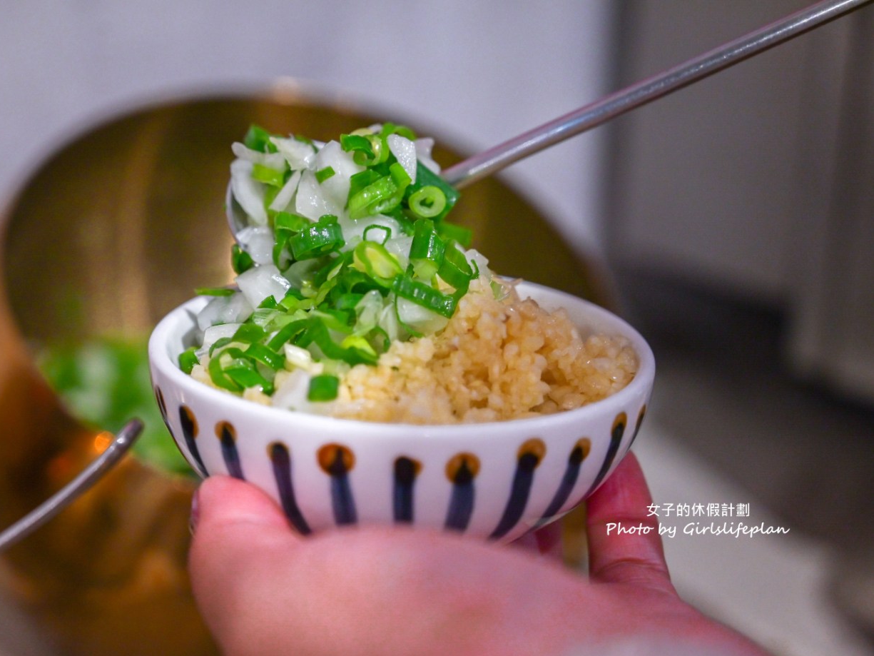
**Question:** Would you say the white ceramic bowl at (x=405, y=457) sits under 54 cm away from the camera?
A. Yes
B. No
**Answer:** A.

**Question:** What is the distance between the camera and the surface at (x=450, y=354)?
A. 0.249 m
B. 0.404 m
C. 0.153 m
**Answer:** A.

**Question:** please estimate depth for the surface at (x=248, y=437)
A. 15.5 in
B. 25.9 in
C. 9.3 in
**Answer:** C.

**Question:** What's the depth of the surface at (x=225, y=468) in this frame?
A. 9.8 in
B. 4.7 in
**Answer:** A.

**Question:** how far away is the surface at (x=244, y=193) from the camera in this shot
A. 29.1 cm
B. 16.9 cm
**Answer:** A.

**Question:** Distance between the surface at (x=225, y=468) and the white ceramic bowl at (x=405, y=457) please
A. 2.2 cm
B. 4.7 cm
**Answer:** B.

